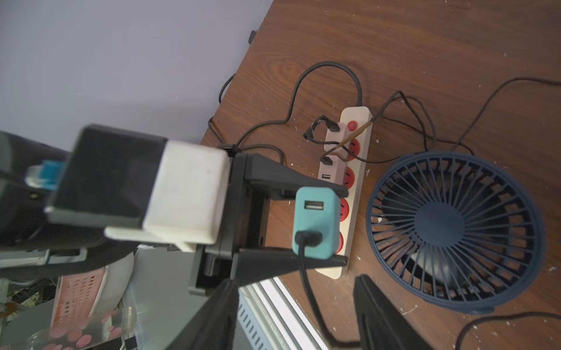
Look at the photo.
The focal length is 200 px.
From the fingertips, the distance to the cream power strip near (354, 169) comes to 0.224 m.
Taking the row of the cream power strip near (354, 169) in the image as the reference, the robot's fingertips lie below it.
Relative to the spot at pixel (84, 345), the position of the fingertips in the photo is higher.
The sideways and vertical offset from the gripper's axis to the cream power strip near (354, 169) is 0.094 m right and 0.032 m down.
